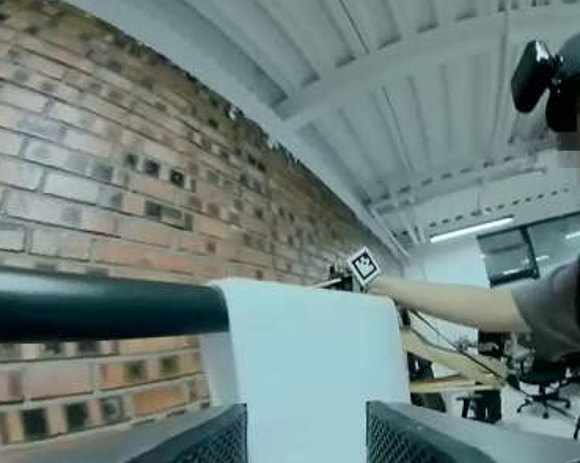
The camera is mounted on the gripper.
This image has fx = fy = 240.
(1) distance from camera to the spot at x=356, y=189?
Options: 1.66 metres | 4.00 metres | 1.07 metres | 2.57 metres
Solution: 2.57 metres
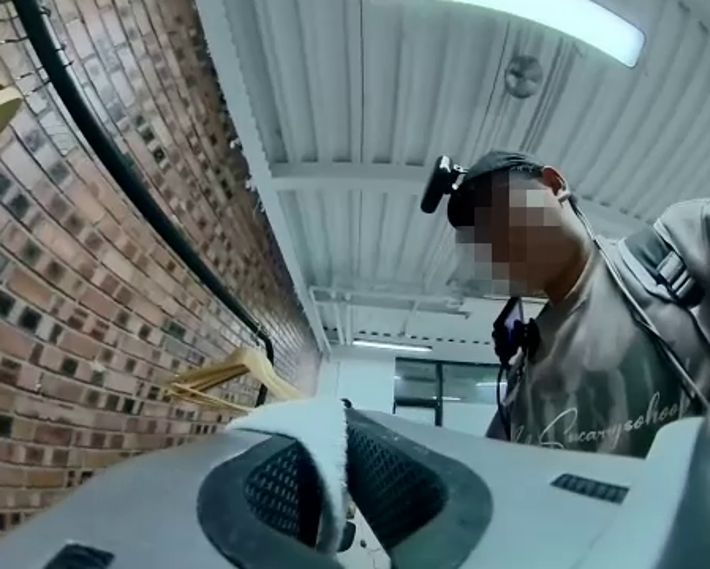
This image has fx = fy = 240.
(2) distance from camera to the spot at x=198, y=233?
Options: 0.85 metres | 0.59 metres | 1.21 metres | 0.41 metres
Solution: 0.85 metres
